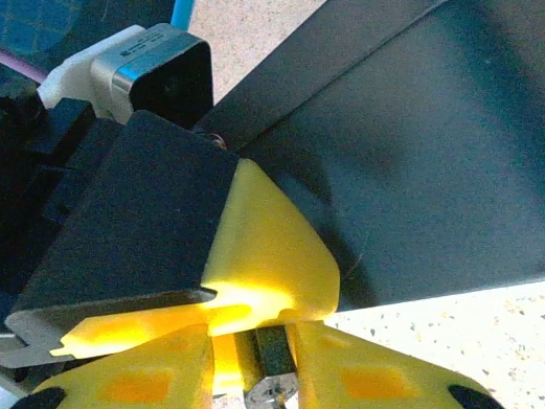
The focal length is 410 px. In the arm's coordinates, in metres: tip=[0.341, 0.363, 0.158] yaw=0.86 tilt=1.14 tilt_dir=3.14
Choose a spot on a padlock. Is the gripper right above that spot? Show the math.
Padlock: at (270, 370)
Spot straight below the gripper: (532, 329)
Error right in the image ≈ 0.006 m, ignoring height (the point only appears left of the landing spot because of the viewpoint)
Error up in the image ≈ -0.005 m
Image right, in the arm's axes = (cos(yaw), sin(yaw)) = (cos(0.86), sin(0.86)) = (0.652, 0.758)
Image up, in the arm's axes = (-sin(yaw), cos(yaw)) = (-0.758, 0.652)
Move = error right × image right + error up × image up = 0.006 × (0.652, 0.758) + (-0.005) × (-0.758, 0.652) = (0.008, 0.001) m
Target = tip + move = (0.341, 0.363) + (0.008, 0.001) = (0.349, 0.364) m
Length of the move = √(0.008² + 0.001²) = 0.008 m
Lined up (within 0.02 m)? 0.008 < 0.02, so yes
